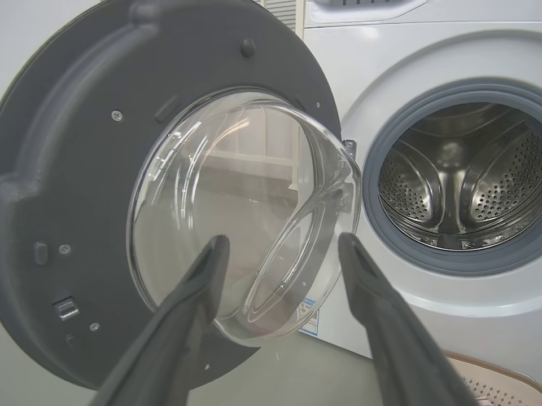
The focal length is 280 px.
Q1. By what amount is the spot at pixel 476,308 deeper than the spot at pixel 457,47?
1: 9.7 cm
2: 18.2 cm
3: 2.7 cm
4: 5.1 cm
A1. 1

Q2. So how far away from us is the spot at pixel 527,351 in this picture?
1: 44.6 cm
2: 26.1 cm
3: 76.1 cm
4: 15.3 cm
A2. 1

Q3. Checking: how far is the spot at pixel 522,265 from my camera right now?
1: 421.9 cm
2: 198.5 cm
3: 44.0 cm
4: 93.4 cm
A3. 3

